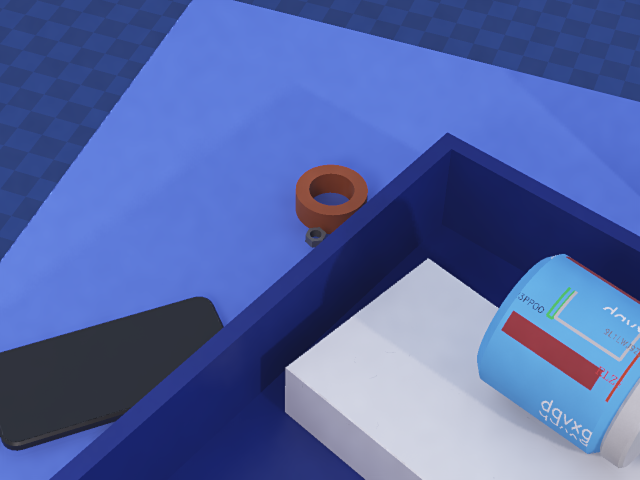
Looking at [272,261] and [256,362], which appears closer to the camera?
[256,362]

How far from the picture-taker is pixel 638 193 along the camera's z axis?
0.982 metres

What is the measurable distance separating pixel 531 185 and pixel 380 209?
10.2 centimetres

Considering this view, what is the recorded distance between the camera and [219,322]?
0.877m

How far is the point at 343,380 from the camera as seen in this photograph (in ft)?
2.612

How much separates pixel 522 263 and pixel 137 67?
4.770 ft

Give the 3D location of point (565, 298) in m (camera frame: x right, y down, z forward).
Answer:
(0.132, 0.032, 0.727)

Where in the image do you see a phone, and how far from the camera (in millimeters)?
(96, 371), 847 millimeters

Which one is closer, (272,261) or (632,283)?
(632,283)

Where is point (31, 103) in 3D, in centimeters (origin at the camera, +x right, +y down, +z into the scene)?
(-47.0, -22.2, 219.8)

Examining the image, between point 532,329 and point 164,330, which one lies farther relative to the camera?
point 164,330

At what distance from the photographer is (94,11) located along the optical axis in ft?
7.776

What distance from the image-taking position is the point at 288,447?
32.20 inches

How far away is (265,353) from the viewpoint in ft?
2.700

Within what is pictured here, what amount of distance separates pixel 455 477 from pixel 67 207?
0.362 meters

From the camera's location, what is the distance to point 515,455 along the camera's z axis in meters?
0.763

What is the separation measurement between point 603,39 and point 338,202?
1.501 meters

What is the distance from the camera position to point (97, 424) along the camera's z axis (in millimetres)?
825
